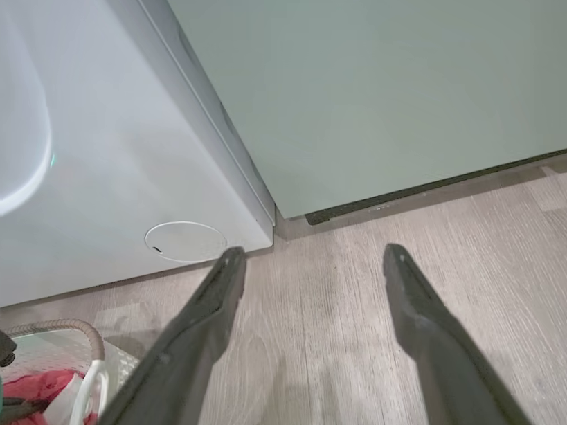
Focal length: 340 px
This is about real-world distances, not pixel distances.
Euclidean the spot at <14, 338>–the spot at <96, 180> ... 22.7 cm
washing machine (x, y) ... <96, 158>
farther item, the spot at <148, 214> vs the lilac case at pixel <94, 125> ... Lilac case not found
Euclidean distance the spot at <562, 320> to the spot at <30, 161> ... 63.4 cm
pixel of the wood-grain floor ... <561, 283>
